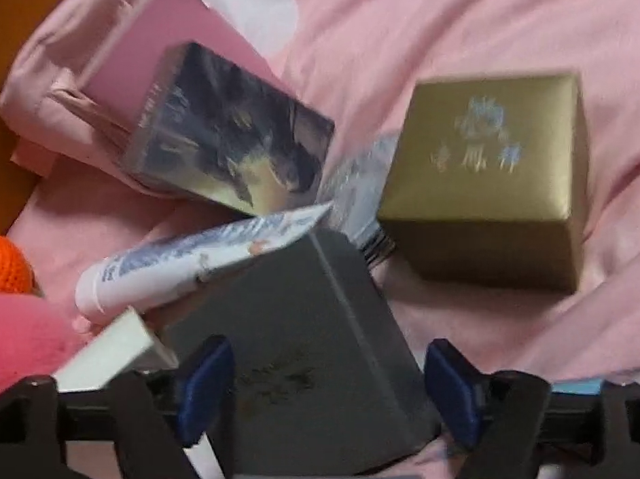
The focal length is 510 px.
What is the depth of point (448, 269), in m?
0.169
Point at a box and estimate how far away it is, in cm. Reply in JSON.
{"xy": [484, 201], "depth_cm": 13.9}
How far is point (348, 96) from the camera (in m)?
0.247
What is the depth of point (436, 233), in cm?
15.2
